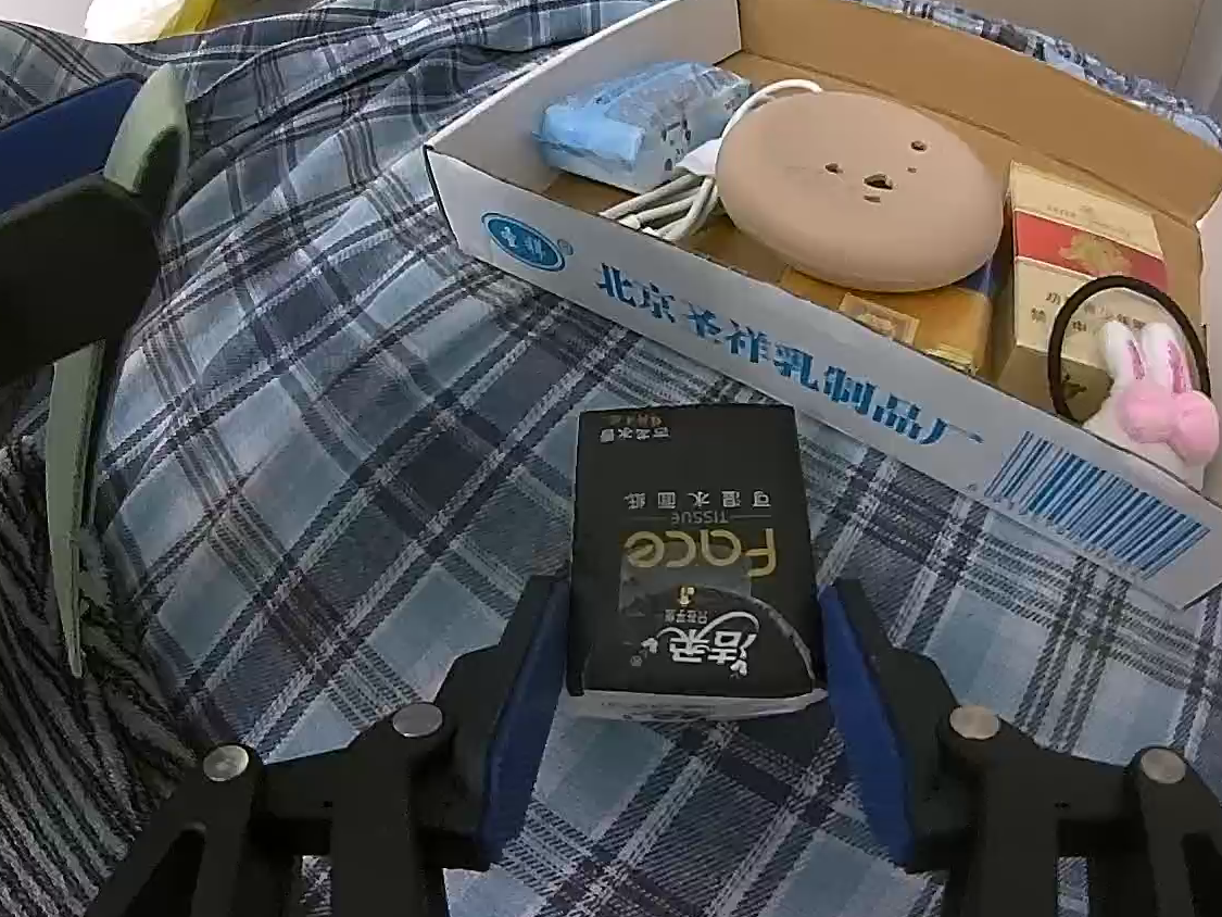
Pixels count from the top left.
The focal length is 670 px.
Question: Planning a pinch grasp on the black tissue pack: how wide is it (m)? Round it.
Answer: 0.05

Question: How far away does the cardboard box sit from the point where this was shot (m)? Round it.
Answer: 0.13

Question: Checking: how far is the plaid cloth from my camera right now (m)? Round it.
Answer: 0.17

